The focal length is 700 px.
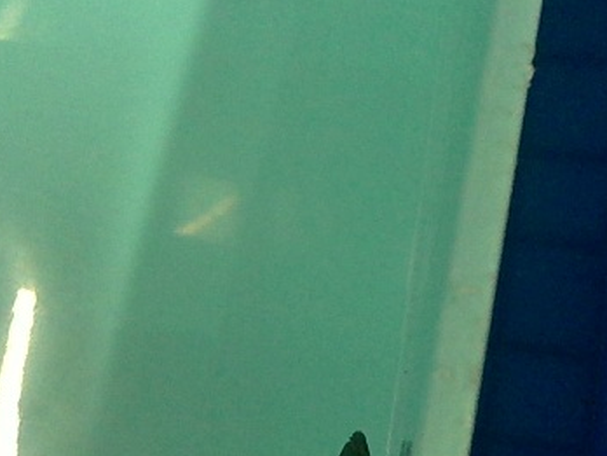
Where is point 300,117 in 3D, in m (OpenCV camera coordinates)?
(-0.001, -0.025, 0.166)

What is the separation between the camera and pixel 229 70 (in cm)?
17.0

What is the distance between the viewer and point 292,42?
6.68 inches

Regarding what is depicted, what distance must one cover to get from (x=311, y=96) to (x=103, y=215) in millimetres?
55

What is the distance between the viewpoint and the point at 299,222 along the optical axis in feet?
0.524

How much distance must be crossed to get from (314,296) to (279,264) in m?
0.011

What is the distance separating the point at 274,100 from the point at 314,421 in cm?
7.4

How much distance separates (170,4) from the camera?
17.4 cm

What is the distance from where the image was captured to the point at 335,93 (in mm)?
166

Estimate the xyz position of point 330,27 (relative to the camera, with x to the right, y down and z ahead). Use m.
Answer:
(0.006, -0.046, 0.170)

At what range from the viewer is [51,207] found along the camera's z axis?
0.166m

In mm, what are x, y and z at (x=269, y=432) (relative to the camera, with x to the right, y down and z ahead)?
(-7, 44, 148)

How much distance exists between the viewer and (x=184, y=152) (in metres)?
0.166

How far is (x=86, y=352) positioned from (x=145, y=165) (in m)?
0.045

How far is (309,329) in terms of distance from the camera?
6.04 inches

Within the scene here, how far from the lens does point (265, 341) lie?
15.3cm
